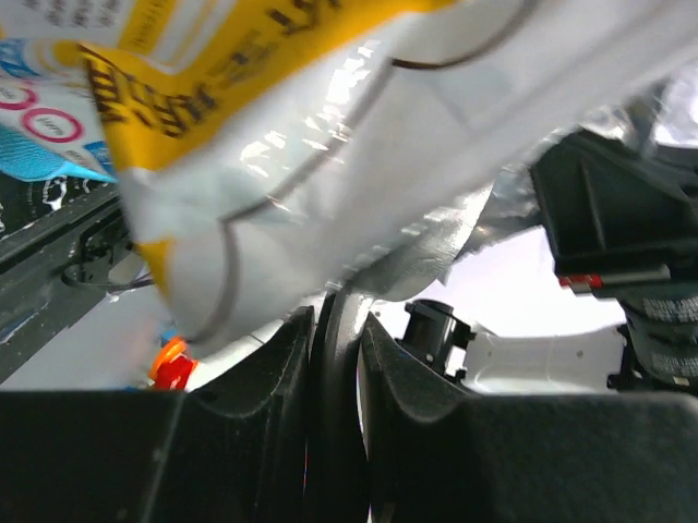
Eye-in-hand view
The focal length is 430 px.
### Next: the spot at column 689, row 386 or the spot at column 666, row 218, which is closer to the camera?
The spot at column 666, row 218

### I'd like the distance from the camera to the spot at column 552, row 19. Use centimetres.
7.8cm

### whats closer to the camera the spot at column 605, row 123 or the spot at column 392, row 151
The spot at column 392, row 151

